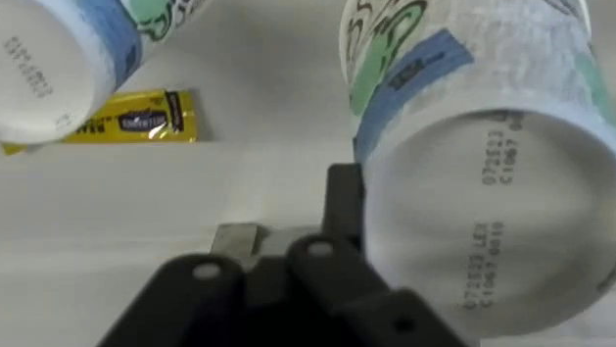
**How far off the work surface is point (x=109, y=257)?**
0 millimetres

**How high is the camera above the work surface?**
307 millimetres

